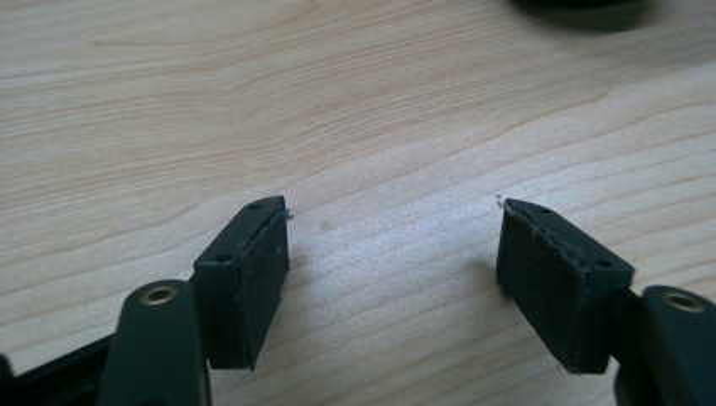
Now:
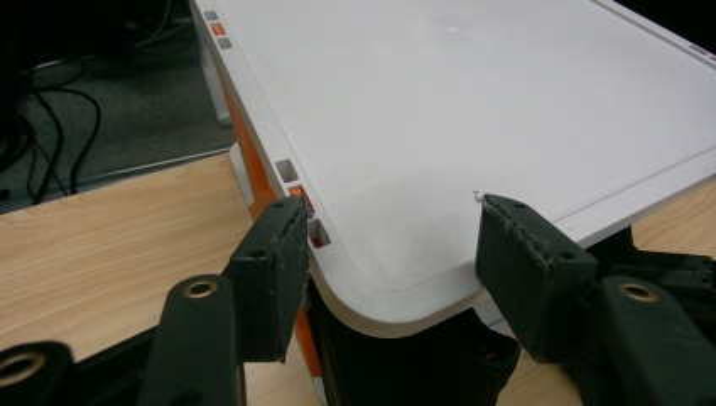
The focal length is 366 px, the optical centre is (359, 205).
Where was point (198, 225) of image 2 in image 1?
out of view
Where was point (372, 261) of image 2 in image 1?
moved
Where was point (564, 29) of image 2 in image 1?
out of view
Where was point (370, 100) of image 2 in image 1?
out of view
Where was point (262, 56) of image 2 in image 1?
out of view
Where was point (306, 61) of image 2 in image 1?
out of view
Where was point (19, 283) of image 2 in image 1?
out of view
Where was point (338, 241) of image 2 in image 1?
moved
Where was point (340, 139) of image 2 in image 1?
out of view
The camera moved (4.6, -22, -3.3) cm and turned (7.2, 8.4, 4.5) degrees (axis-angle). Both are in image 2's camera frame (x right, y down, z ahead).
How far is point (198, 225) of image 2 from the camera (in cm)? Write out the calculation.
Same point in image 1: out of view, so can't triangulate
Depth ≈ 30.5 cm
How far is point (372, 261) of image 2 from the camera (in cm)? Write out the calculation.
Same point in image 1: it moved, so can't triangulate
Depth ≈ 9.3 cm
